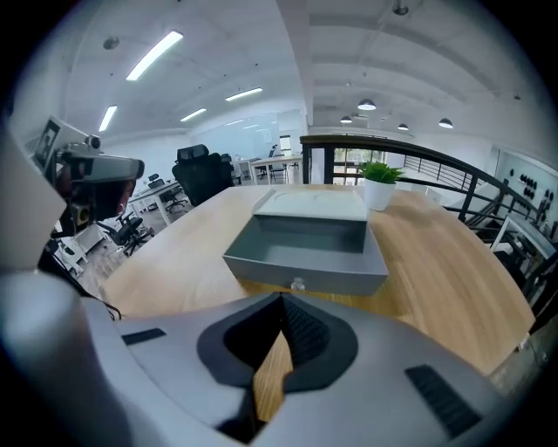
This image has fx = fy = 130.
Find the drawer. Give the pixel, then the depth in mm.
<305, 255>, 257 millimeters
Find the small pale knob. Give the pixel, then the depth in mm.
<297, 284>, 189 millimeters
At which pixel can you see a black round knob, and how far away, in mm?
I can't tell, because I don't see any black round knob.
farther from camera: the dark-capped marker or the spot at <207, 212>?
The camera can't see the dark-capped marker from here.
Please give distance of the box at <312, 203> from the spot at <290, 216>. Give it in mm. A rough figure will do.
Looks like 65 millimeters.
